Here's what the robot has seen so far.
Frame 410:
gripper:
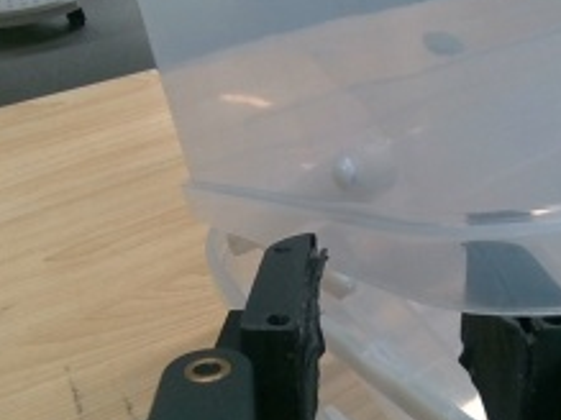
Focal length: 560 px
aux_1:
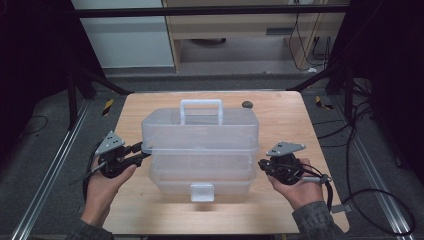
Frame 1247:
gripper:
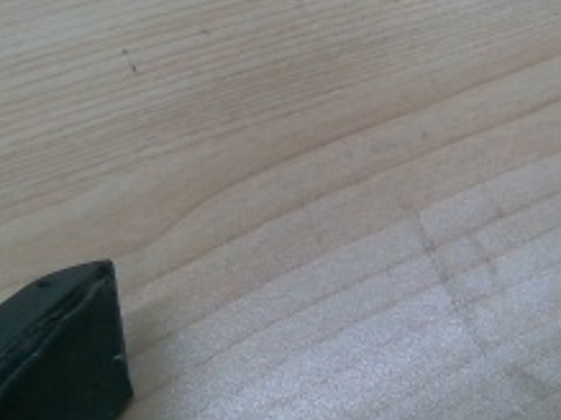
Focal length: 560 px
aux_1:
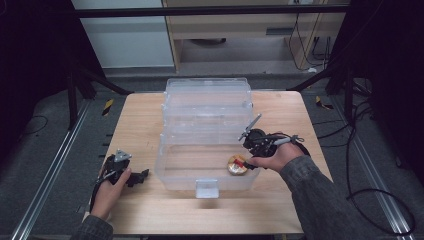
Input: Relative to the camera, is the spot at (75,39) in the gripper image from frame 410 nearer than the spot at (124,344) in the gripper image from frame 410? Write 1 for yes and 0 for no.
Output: 0
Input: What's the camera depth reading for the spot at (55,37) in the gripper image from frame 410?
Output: ~1827 mm.
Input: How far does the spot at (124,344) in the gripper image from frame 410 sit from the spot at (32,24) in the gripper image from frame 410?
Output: ~1858 mm.
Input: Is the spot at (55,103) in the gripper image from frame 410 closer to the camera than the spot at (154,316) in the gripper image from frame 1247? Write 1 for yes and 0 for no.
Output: 0
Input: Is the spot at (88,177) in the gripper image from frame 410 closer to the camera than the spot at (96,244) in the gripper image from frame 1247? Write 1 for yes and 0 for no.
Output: 0
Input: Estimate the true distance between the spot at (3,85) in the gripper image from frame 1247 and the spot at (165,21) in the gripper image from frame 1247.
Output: ~39 mm.
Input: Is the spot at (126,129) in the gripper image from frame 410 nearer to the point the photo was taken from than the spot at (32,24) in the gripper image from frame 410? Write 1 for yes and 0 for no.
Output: 1
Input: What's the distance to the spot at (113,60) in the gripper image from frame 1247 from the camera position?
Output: ~135 mm.
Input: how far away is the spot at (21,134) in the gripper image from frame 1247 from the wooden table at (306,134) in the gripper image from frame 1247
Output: ~61 mm.
